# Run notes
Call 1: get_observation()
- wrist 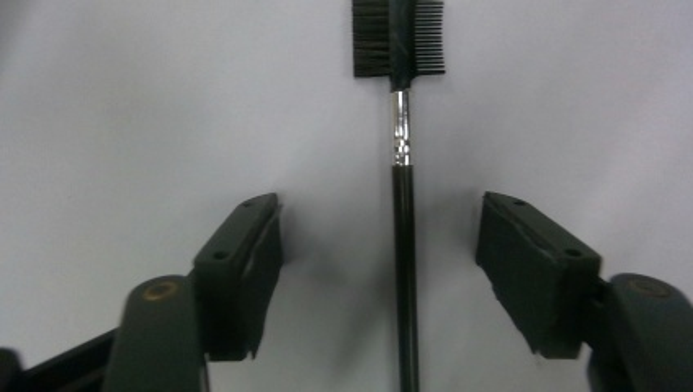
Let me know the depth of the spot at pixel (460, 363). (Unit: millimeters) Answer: 111
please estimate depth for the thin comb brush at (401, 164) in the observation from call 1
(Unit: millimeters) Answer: 102
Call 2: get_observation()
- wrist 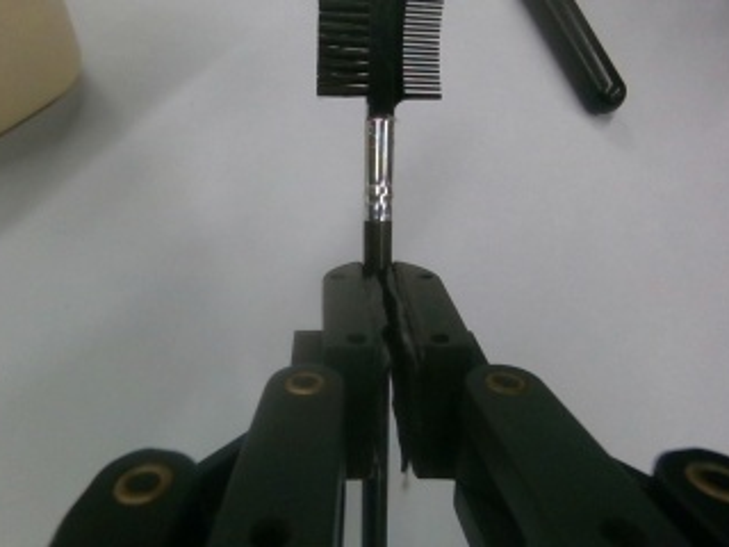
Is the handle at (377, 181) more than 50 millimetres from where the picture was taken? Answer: Yes.
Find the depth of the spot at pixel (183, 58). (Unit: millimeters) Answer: 187
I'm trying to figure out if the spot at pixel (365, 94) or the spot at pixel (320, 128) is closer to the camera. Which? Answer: spot at pixel (365, 94)
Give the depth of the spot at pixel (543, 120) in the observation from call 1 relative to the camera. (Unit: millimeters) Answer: 103
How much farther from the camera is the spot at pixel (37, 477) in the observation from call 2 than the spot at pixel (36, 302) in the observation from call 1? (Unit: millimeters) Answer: 22
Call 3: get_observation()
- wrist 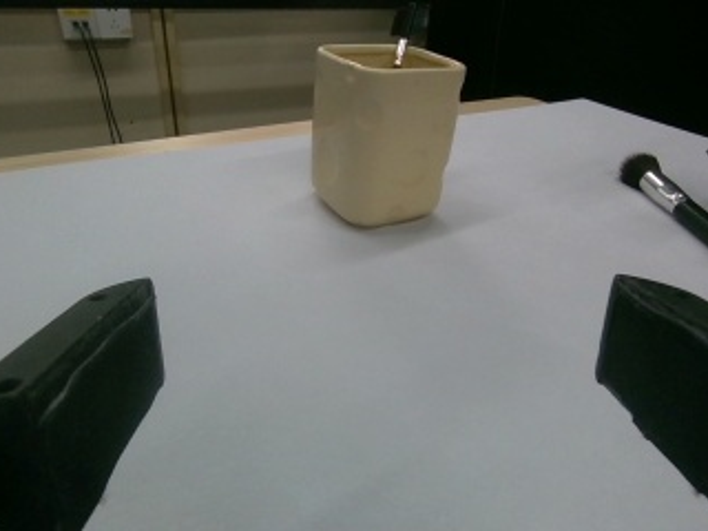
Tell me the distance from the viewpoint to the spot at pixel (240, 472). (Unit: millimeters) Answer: 182
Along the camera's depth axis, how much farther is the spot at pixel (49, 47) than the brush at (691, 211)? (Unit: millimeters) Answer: 791
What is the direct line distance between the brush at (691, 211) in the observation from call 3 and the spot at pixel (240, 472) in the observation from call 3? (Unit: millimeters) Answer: 385
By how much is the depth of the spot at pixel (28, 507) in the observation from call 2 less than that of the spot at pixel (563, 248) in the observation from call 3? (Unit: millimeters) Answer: 220
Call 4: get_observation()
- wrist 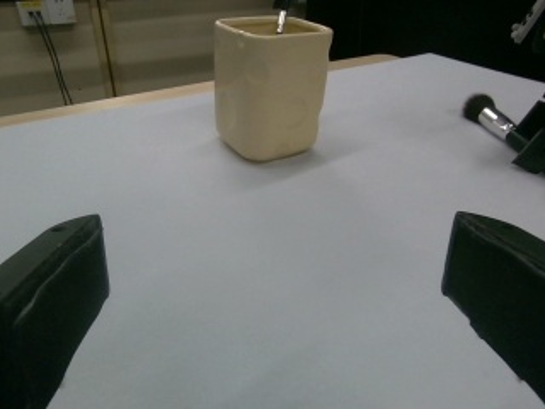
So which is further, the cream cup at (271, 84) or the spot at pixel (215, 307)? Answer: cream cup at (271, 84)
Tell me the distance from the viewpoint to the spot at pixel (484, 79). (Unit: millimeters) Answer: 591
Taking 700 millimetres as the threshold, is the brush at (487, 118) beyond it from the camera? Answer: No.
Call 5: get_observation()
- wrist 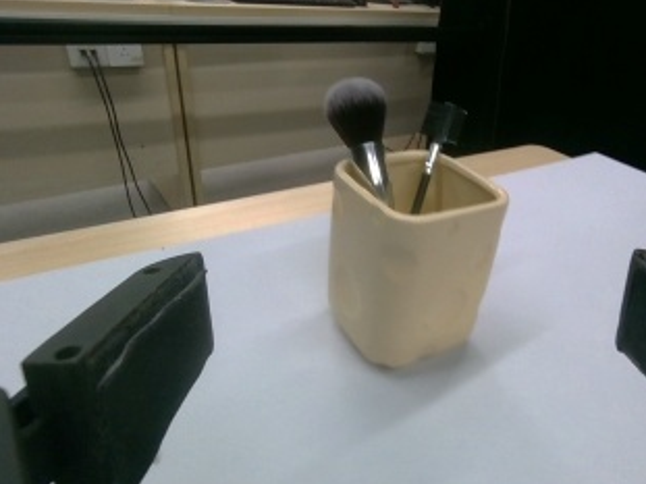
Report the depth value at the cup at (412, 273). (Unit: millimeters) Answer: 227
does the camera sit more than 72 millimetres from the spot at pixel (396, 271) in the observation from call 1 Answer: Yes.
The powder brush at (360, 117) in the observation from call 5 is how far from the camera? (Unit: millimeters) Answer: 244
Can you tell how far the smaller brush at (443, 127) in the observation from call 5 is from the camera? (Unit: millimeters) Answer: 280
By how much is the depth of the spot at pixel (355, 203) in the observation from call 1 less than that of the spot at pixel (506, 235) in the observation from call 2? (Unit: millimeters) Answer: 90
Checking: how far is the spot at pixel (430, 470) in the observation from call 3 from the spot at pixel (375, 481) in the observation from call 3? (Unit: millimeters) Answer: 23
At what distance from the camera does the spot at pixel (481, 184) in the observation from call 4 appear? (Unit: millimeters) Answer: 334
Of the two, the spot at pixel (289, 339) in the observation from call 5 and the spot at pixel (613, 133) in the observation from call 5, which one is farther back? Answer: spot at pixel (613, 133) in the observation from call 5
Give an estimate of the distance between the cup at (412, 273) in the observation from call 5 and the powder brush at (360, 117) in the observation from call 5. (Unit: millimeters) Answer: 89
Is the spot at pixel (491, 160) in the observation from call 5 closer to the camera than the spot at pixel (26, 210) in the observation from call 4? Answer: No.
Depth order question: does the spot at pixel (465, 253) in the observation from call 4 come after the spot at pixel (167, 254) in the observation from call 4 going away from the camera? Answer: No.
